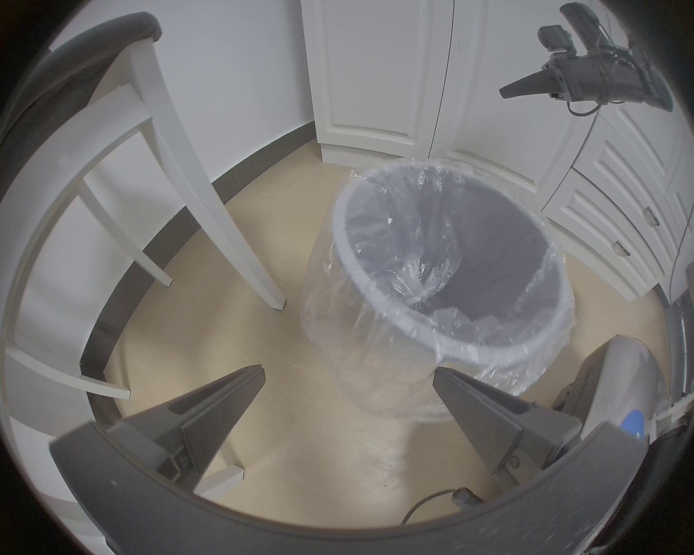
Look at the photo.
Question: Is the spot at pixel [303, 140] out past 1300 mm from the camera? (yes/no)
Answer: No.

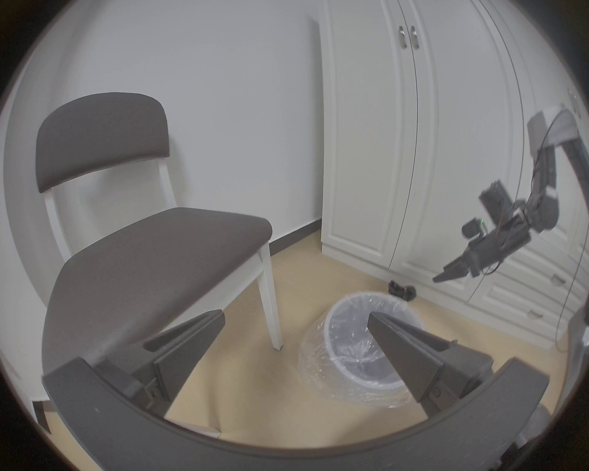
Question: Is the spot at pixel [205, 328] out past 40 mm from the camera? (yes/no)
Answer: Yes.

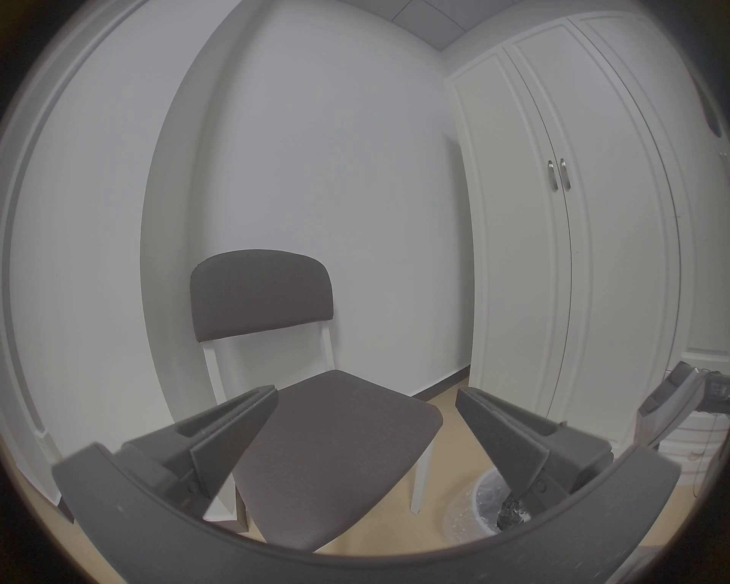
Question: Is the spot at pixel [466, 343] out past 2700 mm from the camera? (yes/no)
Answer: No.

